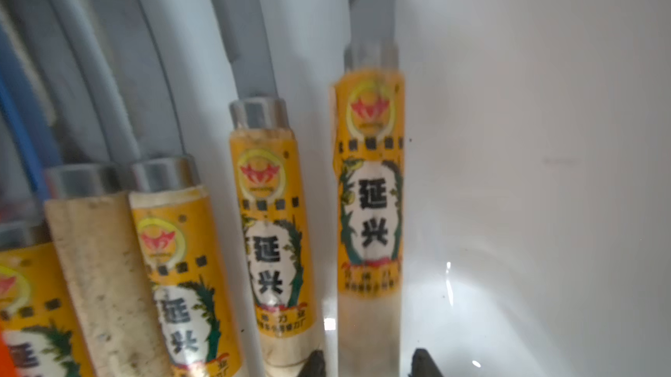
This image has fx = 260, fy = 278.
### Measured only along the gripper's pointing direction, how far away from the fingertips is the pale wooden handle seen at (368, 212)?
1.1 cm along the approach axis.

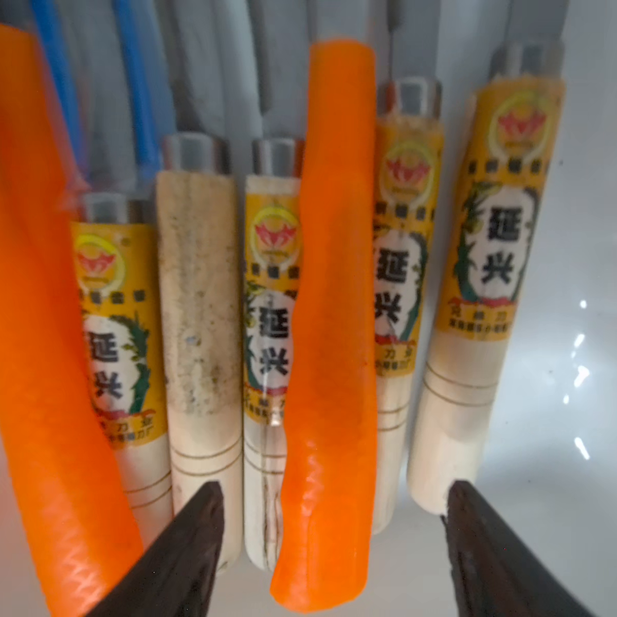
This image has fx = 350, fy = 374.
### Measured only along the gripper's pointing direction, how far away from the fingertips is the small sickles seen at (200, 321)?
2.1 cm along the approach axis.

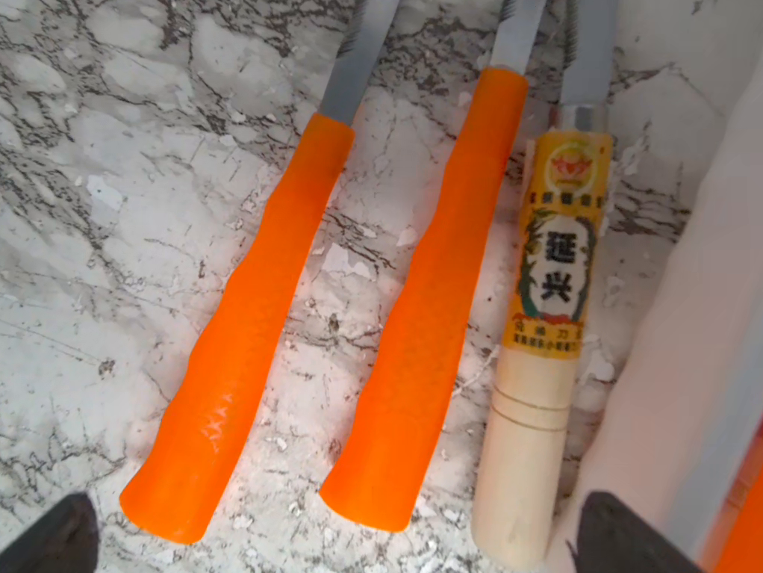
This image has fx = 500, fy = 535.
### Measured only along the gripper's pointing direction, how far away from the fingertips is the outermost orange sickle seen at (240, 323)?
7.4 cm along the approach axis.

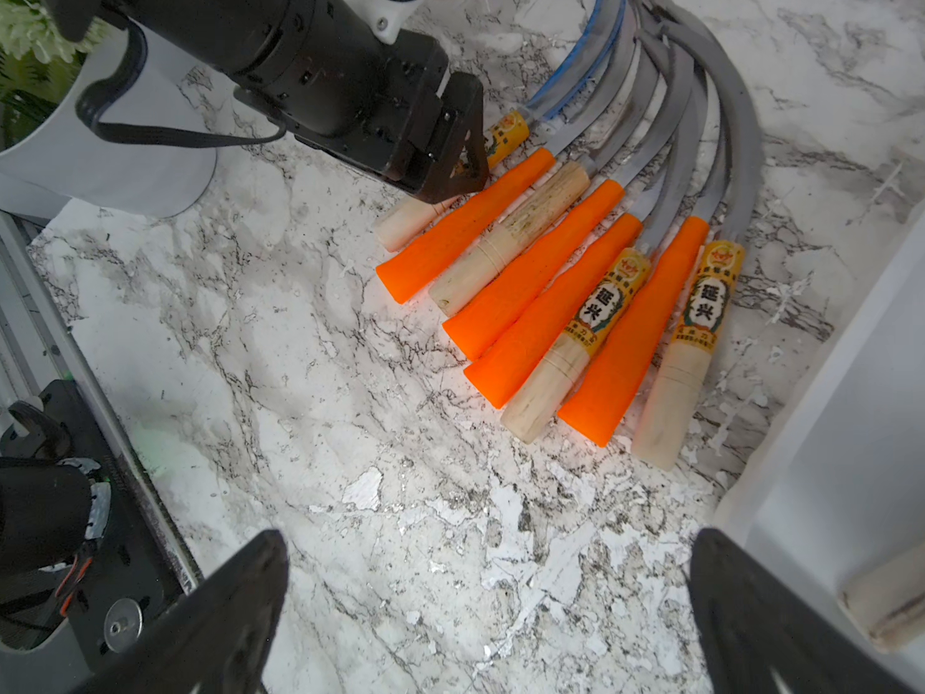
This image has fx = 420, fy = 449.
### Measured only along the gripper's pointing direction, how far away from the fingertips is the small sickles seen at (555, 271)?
19.5 cm along the approach axis.

